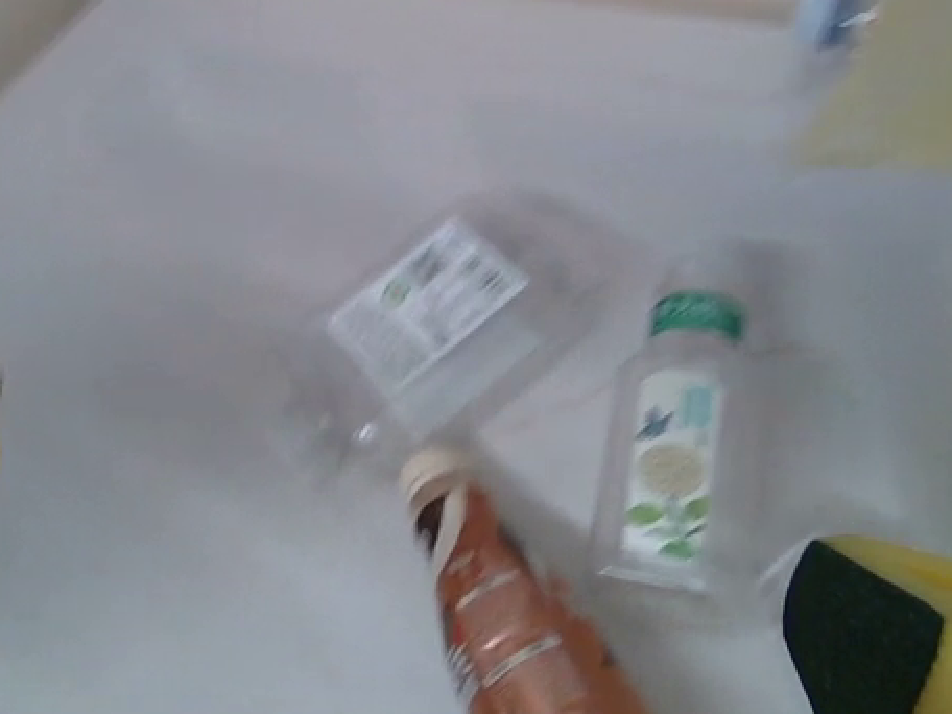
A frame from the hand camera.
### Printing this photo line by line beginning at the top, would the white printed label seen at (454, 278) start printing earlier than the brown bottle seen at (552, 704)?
yes

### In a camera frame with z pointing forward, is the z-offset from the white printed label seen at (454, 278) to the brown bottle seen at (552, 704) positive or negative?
negative

